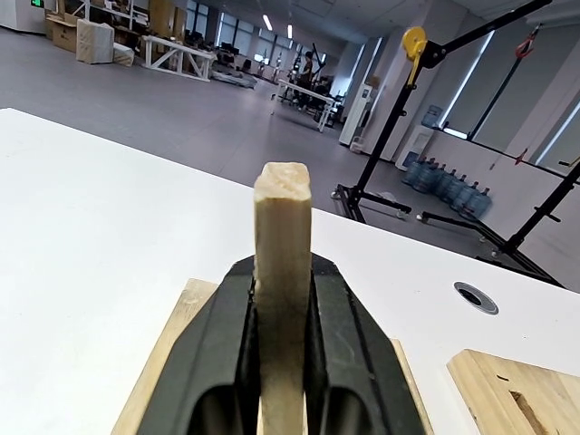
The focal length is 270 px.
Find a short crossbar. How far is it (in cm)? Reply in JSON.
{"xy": [282, 199], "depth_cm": 5.9}
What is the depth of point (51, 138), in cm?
36.1
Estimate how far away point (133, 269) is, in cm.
22.6
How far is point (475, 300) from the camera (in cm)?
36.6
